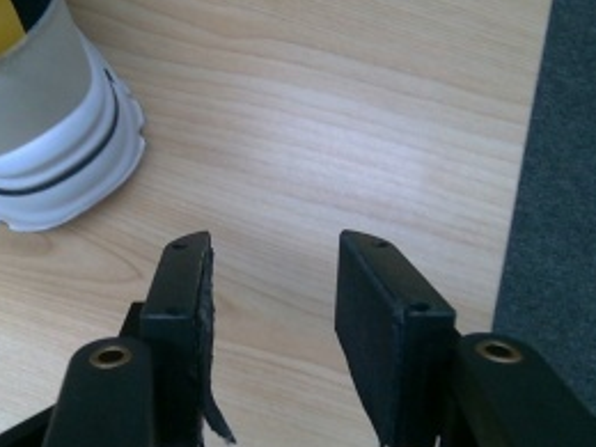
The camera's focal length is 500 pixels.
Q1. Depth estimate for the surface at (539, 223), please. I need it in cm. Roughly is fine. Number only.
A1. 93

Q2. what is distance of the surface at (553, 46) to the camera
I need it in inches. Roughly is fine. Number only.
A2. 41

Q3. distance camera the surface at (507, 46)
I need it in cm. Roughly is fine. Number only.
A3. 26

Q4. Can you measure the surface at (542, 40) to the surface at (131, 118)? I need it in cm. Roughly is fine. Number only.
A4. 20

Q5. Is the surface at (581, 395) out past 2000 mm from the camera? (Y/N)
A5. N.

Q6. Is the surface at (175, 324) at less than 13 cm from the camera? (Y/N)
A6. Y.

